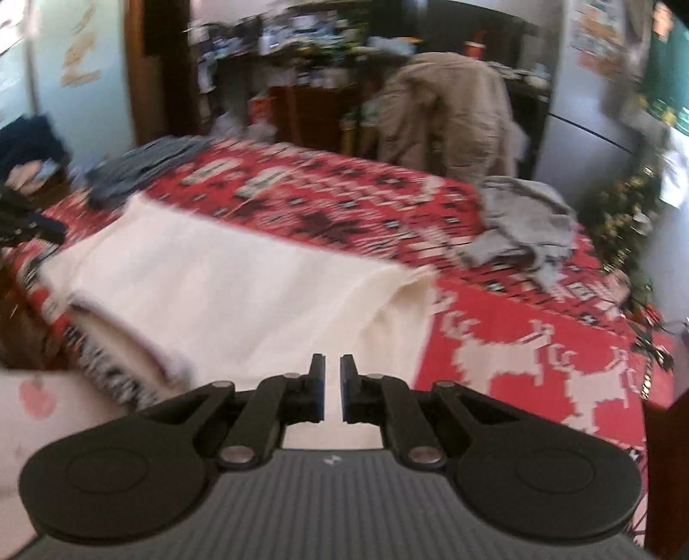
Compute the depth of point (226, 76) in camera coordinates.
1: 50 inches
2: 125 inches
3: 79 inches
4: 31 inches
3
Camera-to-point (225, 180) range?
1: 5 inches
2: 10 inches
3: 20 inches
3
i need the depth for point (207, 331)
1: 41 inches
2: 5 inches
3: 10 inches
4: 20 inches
3
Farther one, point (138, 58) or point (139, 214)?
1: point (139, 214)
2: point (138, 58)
2
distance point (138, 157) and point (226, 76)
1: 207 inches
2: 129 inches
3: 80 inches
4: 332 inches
3
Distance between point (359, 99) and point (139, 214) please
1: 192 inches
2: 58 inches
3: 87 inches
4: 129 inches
2
